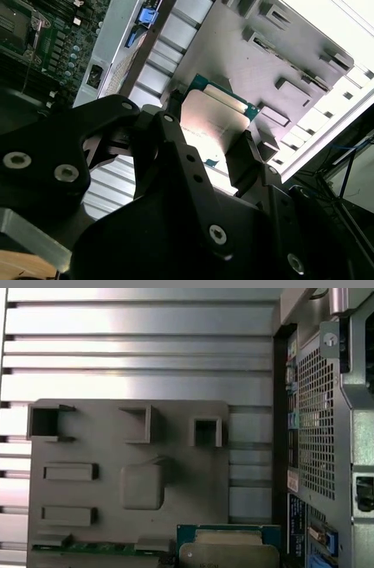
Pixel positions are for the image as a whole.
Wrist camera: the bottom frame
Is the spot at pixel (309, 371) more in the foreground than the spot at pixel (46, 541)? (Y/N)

Y

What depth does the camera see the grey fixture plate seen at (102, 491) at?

Approximately 37.3 cm

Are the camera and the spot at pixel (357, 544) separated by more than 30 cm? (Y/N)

N

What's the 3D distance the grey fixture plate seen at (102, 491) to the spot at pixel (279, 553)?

Approximately 27.6 cm

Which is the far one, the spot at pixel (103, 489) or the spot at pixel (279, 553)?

The spot at pixel (103, 489)

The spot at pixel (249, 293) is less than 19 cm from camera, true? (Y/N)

N

